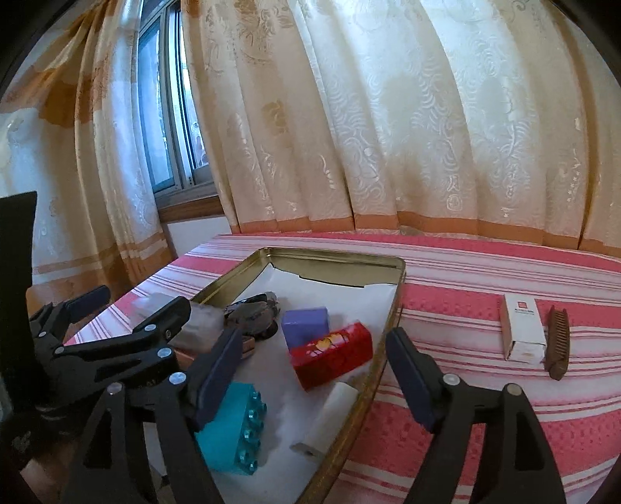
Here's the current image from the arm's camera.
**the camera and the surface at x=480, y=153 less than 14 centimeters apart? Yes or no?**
No

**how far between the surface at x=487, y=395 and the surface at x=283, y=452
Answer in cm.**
Around 13.4 centimeters, point to point.

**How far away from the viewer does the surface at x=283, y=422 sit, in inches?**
The surface at x=283, y=422 sits about 5.9 inches away.

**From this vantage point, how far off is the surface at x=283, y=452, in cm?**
I'd estimate 12.7 centimeters.

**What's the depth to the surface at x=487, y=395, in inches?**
2.4 inches from the camera.

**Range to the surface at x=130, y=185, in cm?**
Maybe 64.1 centimeters.

